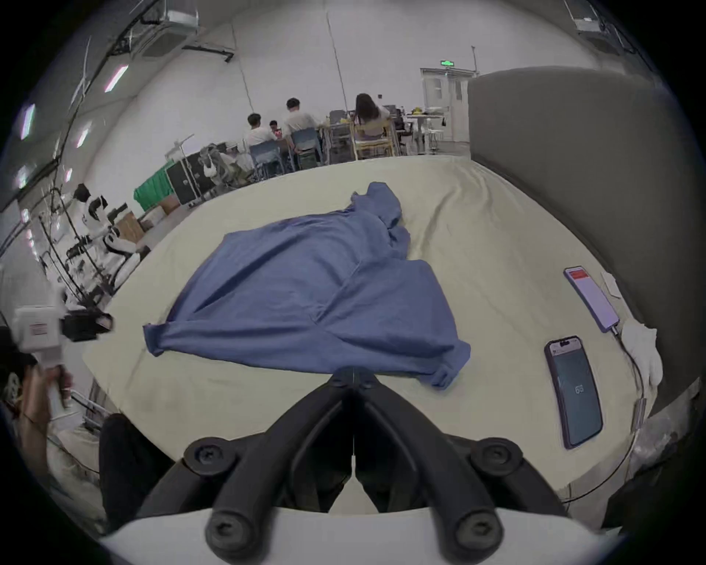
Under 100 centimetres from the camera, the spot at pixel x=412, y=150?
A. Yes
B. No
B
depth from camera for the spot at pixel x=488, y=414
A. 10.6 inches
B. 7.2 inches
B
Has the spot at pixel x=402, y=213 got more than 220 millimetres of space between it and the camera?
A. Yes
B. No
A
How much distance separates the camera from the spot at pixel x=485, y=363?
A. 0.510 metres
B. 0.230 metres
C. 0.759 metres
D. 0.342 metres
B
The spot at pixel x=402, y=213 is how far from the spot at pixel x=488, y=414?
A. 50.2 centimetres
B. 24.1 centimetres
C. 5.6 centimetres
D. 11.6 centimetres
A
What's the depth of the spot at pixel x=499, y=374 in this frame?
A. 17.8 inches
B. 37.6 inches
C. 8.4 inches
C
